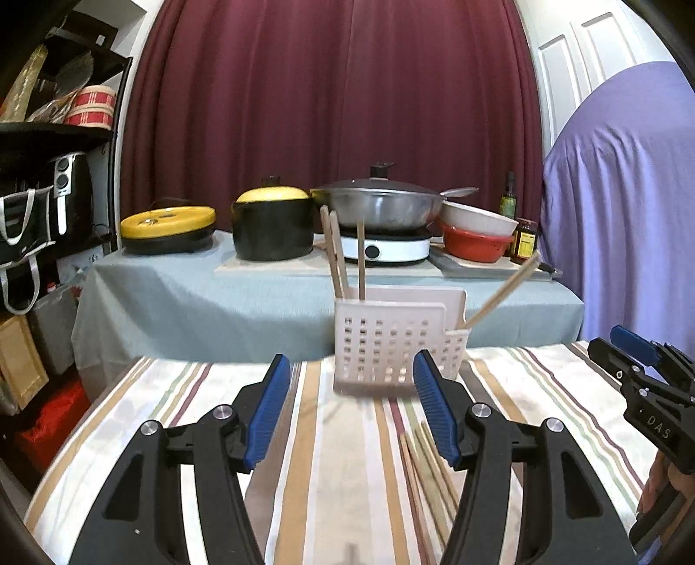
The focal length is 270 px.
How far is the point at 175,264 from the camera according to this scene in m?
0.514

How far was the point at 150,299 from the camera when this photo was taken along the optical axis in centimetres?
48.3

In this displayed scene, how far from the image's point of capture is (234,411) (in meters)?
0.076

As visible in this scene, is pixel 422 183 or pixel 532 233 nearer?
pixel 532 233

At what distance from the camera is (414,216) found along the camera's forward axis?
1.714 feet

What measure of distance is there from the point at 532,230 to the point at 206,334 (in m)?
0.856

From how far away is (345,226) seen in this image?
0.561 meters

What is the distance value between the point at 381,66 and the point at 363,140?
0.327 metres

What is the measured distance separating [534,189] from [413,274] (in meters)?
0.679

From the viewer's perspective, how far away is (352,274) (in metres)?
0.557

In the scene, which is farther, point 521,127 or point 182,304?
point 521,127

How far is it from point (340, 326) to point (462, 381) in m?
0.225

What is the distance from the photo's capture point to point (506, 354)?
454mm

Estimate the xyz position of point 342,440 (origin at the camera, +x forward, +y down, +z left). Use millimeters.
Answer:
(284, 176, 11)

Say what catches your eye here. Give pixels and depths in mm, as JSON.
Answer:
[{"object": "pale perforated utensil holder", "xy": [393, 343], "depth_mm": 334}, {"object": "yellow-lidded cooker", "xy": [167, 228], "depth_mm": 516}, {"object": "striped tablecloth", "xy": [173, 412], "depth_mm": 283}, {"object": "hob", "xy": [399, 250], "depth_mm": 545}, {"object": "grey-clothed table", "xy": [216, 296], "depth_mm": 486}]

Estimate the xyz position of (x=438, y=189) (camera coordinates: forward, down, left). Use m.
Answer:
(0.941, -0.403, -0.342)

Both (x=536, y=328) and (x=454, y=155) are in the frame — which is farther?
(x=454, y=155)

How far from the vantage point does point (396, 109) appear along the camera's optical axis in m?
0.805
